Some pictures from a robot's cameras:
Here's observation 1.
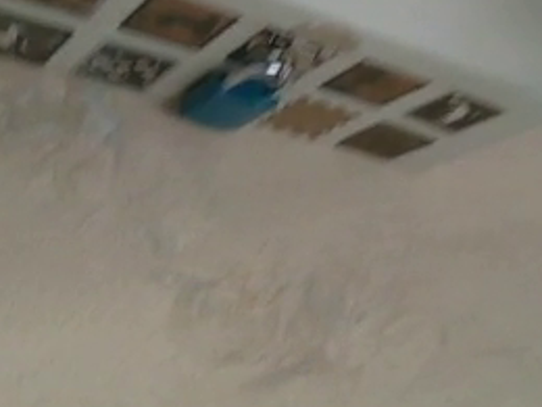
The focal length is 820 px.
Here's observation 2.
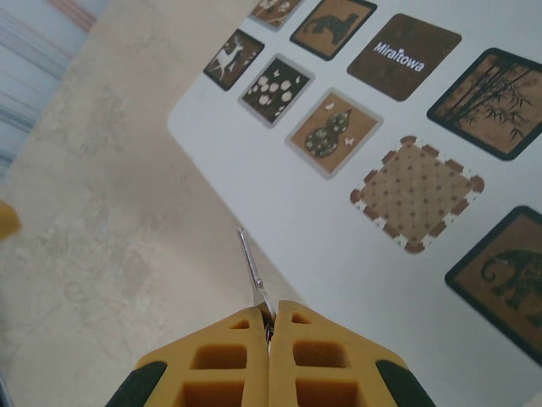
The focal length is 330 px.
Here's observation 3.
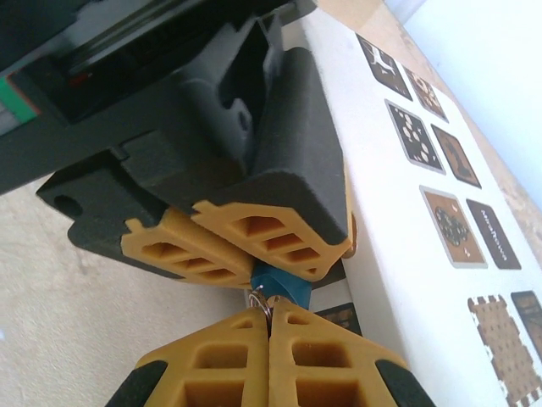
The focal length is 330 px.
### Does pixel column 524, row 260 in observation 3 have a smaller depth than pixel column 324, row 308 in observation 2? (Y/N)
N.

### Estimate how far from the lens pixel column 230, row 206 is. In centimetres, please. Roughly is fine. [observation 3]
6 cm.

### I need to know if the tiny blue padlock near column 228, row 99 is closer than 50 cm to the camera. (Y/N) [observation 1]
Y.

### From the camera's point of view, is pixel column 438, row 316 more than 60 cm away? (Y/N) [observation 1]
N.

